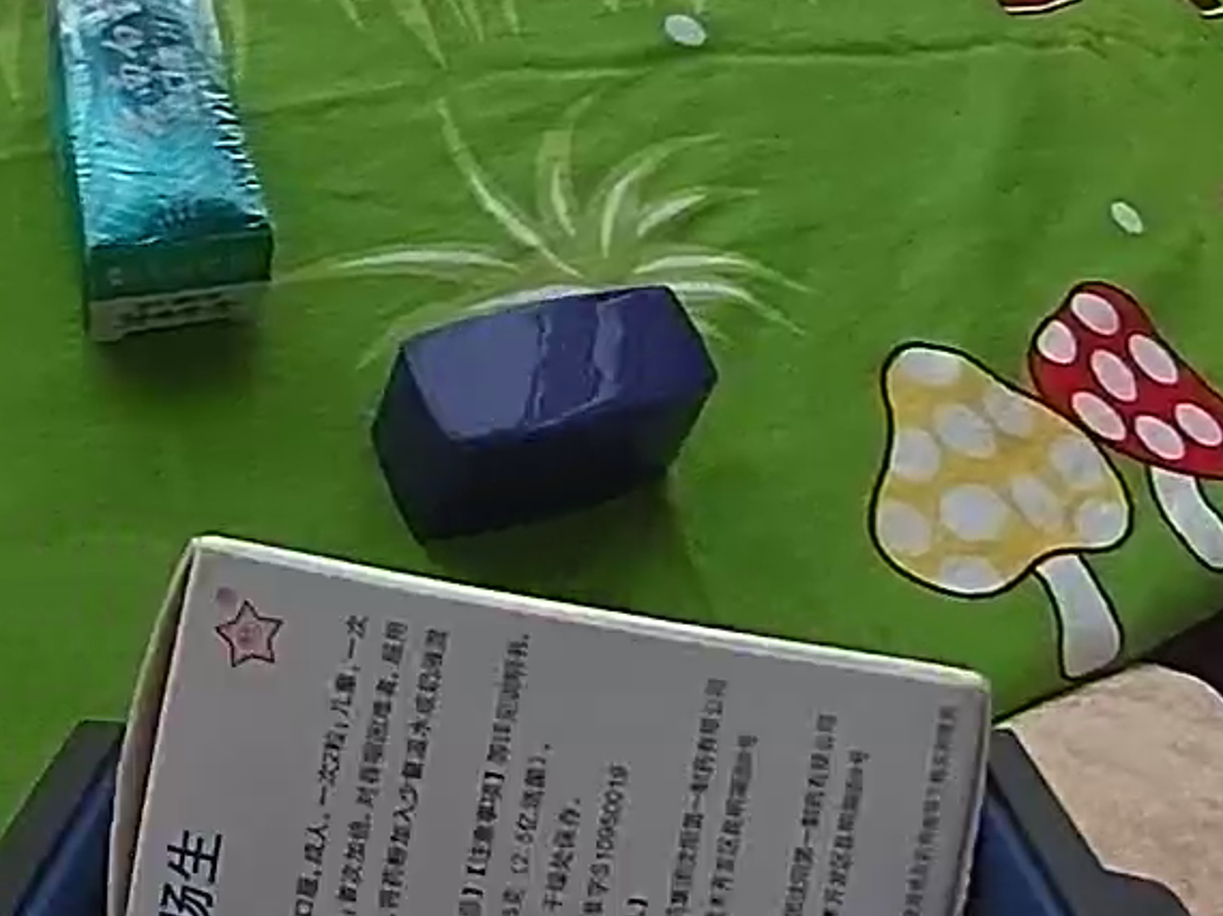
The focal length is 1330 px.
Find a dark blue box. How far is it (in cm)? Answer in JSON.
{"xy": [543, 412], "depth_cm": 19.7}
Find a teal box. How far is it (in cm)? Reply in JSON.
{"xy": [157, 134], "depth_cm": 20.8}
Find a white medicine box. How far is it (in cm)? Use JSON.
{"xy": [565, 841], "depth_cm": 9.5}
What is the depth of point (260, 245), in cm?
20.8
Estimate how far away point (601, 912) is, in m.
0.093
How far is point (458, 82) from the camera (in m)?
0.272
